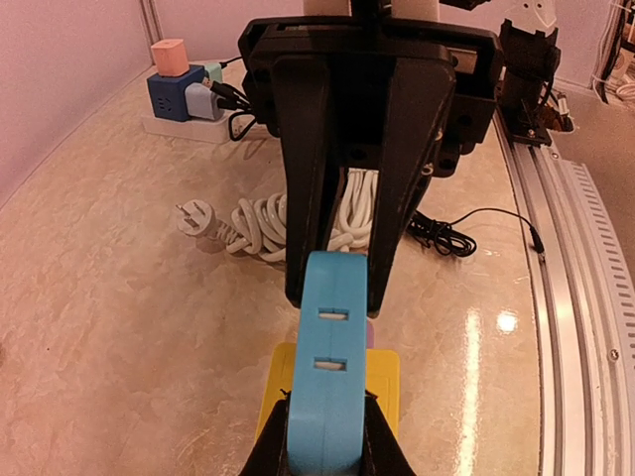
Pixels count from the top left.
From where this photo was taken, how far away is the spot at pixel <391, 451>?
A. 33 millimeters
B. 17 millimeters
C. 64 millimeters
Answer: C
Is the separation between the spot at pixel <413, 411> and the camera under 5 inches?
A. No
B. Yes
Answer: A
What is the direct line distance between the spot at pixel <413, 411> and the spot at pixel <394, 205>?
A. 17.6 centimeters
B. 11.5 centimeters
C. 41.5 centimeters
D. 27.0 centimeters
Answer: A
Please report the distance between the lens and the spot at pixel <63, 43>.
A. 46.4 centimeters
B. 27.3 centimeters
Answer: A
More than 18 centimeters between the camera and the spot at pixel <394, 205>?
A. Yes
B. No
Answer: B
